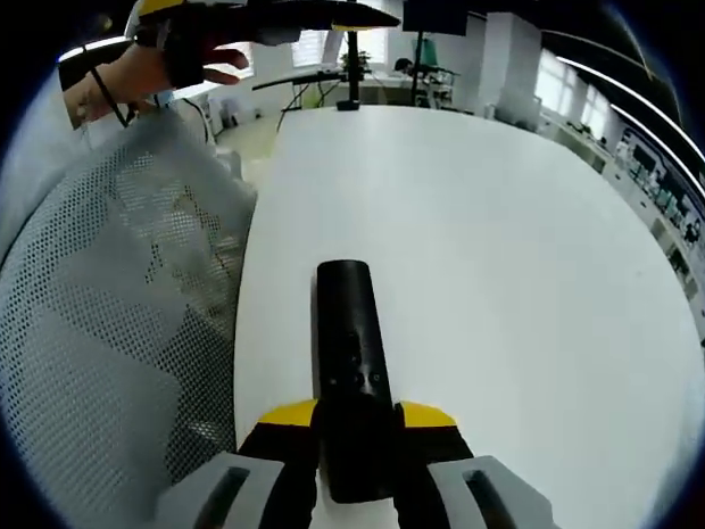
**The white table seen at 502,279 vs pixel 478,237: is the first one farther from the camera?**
No.

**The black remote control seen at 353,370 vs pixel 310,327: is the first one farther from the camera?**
No.

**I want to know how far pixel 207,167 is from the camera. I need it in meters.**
0.212 m.

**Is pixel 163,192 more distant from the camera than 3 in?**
Yes.

